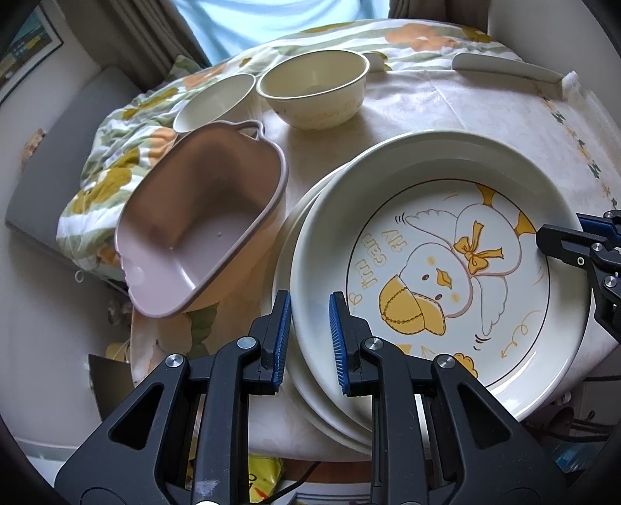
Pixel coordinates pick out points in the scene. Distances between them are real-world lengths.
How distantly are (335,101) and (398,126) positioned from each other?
75 millimetres

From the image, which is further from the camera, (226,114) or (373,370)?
(226,114)

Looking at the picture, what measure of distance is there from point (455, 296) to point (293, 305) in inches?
3.71

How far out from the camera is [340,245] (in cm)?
14.5

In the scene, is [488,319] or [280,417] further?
[280,417]

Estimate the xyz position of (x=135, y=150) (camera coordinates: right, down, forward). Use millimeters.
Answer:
(-634, -328, 659)

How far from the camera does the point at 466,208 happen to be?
0.14 m

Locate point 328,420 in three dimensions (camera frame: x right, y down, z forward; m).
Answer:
(0.008, 0.080, 0.084)

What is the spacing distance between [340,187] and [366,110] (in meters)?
0.16

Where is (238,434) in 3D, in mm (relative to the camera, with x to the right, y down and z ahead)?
(-18, 48, 43)

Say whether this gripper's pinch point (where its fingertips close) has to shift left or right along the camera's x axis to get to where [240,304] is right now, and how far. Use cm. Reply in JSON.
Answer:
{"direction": "left", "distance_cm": 5.3}

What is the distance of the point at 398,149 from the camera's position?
0.14 m

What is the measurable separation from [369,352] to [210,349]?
0.15 m

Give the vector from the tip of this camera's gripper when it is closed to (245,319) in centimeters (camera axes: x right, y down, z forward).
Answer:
(-4.8, 2.6, 4.0)

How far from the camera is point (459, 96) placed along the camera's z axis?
0.712ft

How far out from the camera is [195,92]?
757mm

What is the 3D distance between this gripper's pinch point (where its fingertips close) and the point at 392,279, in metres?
0.05

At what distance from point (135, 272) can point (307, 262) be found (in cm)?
15.0

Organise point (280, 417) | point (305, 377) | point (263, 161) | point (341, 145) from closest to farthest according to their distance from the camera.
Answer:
point (305, 377), point (280, 417), point (263, 161), point (341, 145)

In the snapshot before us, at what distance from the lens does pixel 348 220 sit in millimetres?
148

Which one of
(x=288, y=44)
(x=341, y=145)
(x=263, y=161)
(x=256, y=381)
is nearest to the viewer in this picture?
(x=256, y=381)

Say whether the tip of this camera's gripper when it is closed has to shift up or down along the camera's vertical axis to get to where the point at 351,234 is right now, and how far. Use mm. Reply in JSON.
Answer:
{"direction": "up", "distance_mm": 38}

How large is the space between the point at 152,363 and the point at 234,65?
1.13 metres

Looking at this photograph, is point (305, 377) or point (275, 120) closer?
point (305, 377)

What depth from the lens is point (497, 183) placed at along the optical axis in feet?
0.43

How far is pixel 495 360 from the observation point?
0.09 m

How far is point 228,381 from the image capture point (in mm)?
59
